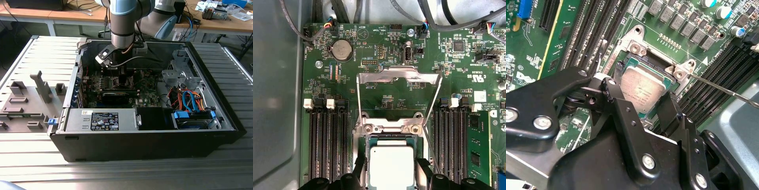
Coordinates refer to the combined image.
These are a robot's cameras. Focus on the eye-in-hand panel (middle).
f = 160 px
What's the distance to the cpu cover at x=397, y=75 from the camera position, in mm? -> Close to 109 mm.
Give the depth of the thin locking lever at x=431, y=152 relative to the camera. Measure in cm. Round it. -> The thin locking lever at x=431, y=152 sits about 16 cm away.
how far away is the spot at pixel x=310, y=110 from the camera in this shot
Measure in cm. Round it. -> Roughly 15 cm from the viewpoint.
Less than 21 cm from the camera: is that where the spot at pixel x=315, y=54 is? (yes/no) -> Yes.
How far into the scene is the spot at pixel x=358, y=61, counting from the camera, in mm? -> 161 mm or so.
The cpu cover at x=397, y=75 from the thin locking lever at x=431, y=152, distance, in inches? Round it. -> Around 4 in, point to point.
